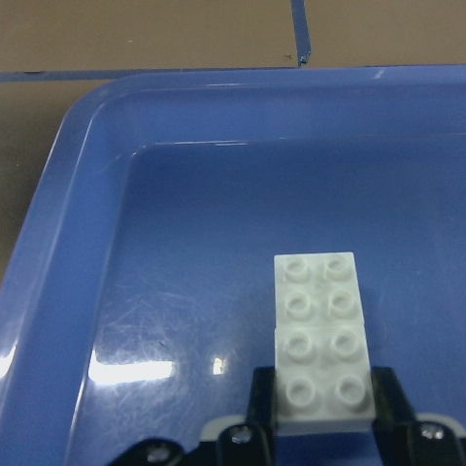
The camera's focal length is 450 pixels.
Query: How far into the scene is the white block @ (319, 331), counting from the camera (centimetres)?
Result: 16.2 cm.
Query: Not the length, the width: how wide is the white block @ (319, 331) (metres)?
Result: 0.032 m.
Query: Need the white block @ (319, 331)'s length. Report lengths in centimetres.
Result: 6.6 cm.
